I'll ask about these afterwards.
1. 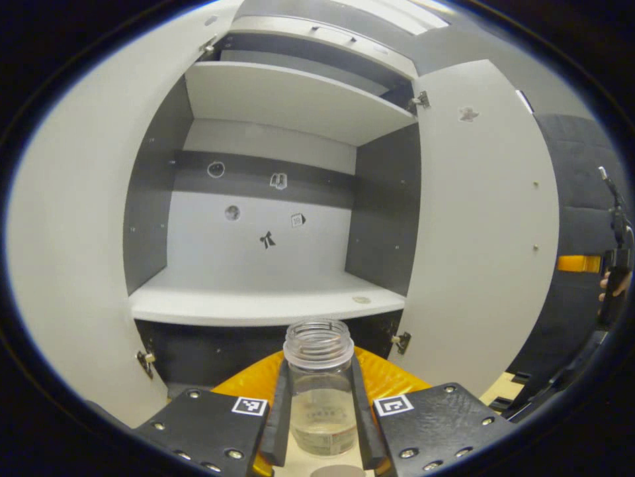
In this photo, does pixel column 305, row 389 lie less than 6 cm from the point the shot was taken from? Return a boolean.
false
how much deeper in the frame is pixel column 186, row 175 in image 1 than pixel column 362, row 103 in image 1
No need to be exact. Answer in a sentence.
Along the optical axis, pixel column 186, row 175 in image 1 is offset behind pixel column 362, row 103 in image 1 by 7 cm.
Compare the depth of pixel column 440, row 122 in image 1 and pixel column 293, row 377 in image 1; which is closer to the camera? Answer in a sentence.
Between pixel column 440, row 122 in image 1 and pixel column 293, row 377 in image 1, the one that comes first in depth is pixel column 293, row 377 in image 1.
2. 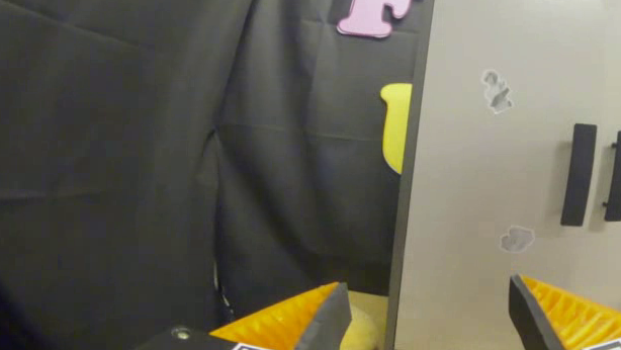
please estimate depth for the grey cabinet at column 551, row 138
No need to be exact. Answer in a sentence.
From the viewpoint of this photo, the grey cabinet at column 551, row 138 is 35 cm away.
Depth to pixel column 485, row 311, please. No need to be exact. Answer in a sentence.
The range from the camera to pixel column 485, row 311 is 43 cm.
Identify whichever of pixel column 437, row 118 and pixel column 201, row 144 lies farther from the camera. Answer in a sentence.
Between pixel column 437, row 118 and pixel column 201, row 144, the one lying at greater depth is pixel column 201, row 144.
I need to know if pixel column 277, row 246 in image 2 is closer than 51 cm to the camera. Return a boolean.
false
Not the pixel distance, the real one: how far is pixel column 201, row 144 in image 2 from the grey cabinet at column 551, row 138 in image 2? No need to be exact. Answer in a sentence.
The estimated distance from the grey cabinet at column 551, row 138 in image 2 to pixel column 201, row 144 in image 2 is 93 cm.
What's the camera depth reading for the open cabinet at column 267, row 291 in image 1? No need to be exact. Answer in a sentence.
The open cabinet at column 267, row 291 in image 1 lies at roughly 40 cm from the camera.
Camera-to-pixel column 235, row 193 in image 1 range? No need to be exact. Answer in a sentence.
The camera sees pixel column 235, row 193 in image 1 at a depth of 50 cm.
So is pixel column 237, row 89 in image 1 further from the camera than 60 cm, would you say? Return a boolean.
false
